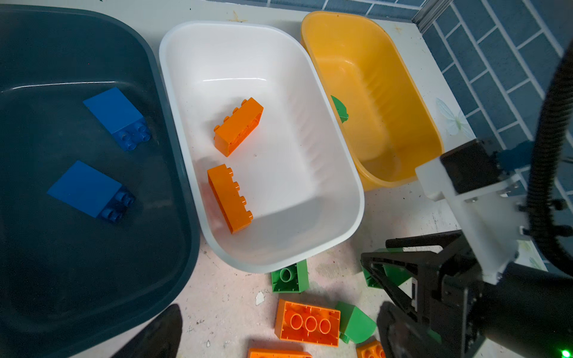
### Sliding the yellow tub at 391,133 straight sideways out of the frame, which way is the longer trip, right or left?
Left.

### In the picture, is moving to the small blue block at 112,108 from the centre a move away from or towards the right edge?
Away from.

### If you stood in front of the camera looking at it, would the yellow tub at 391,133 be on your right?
No.

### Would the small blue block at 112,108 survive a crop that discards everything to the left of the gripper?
No.

